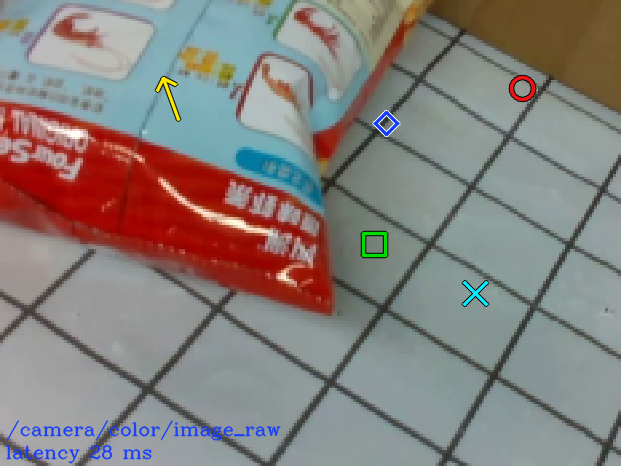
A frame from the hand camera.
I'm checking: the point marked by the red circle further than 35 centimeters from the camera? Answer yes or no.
yes
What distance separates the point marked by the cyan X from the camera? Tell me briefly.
Close to 36.8 centimeters.
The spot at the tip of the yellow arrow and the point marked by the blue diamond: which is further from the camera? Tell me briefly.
Looks like the point marked by the blue diamond.
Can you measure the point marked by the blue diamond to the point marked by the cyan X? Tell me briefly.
My estimate is 9.1 centimeters.
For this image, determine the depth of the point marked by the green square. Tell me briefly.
That's 37.4 centimeters.
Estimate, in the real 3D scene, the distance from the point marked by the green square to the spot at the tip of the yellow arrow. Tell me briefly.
approx 10.4 centimeters
